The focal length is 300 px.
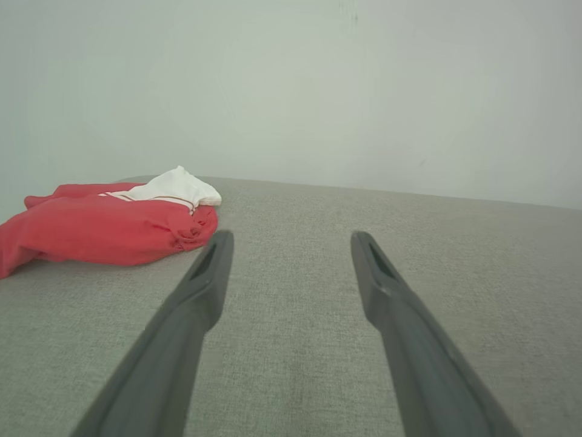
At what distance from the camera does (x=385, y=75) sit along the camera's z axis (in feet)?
1.815

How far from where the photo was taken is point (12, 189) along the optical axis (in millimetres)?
687

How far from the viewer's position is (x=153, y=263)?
0.890 ft

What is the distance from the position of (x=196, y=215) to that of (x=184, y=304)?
10.19 inches

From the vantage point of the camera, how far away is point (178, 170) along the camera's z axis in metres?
0.416

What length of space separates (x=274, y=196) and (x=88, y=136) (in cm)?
49.4

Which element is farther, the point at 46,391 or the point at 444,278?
the point at 444,278

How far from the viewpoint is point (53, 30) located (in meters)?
0.533

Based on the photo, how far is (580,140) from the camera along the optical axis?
59.0 cm

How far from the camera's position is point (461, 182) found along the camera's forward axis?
640mm

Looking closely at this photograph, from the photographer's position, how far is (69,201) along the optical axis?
0.283m

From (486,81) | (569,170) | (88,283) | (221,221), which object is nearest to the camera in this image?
(88,283)

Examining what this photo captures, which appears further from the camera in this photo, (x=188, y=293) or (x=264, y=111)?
(x=264, y=111)

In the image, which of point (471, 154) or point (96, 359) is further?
point (471, 154)

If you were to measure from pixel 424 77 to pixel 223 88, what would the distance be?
37.8 cm

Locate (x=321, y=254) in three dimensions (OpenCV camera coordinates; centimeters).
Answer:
(3.1, 3.6, 29.3)

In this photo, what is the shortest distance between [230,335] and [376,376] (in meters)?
0.105

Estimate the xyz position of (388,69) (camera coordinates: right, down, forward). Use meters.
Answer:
(0.178, -0.273, 0.549)

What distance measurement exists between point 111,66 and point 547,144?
0.882m

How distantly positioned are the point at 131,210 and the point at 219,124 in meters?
0.368

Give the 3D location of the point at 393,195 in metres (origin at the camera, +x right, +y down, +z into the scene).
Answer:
(0.152, -0.034, 0.441)

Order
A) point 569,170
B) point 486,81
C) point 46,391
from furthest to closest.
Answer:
point 569,170 → point 486,81 → point 46,391

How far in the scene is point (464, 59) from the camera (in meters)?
0.536
